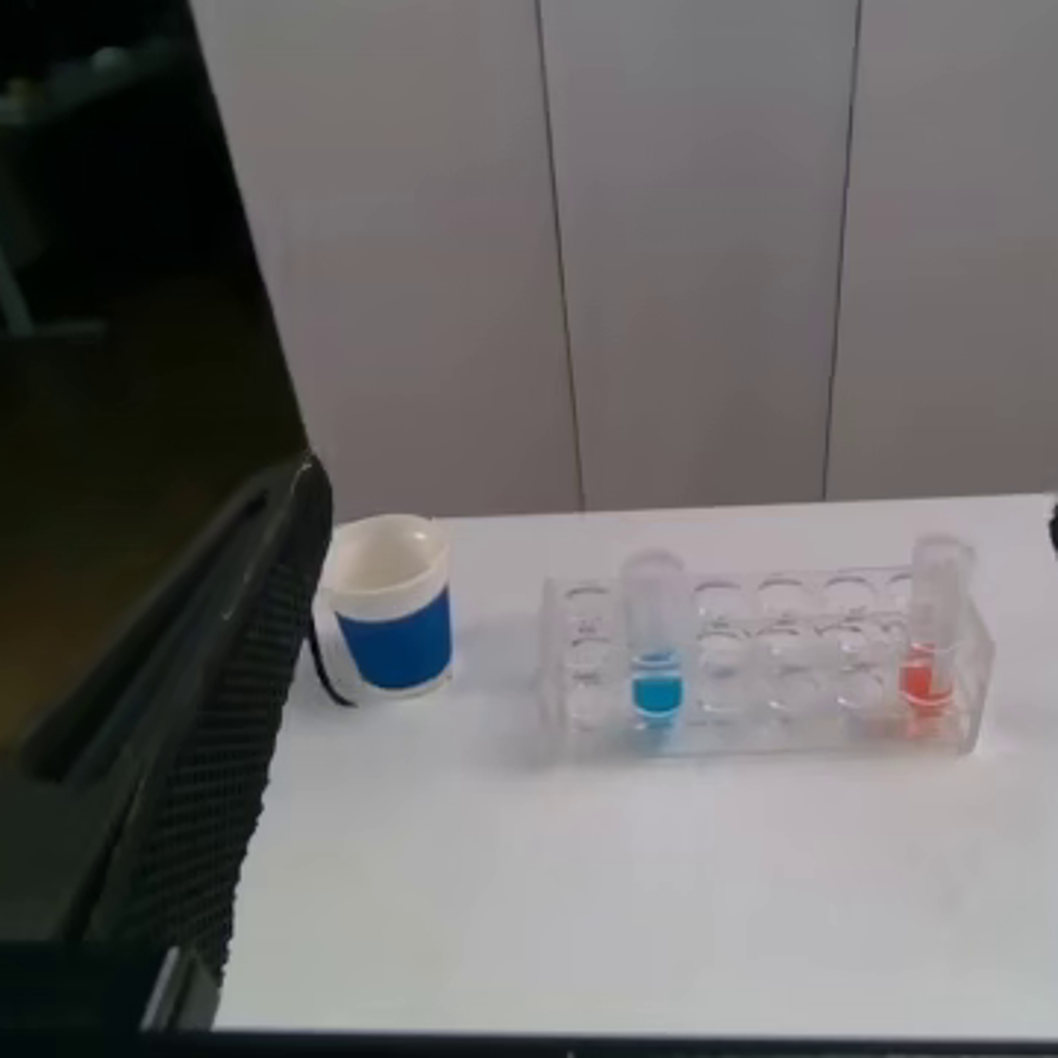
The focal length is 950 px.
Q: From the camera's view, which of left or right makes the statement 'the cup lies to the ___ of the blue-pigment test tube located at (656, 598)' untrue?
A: right
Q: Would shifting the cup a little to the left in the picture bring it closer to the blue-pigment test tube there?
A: no
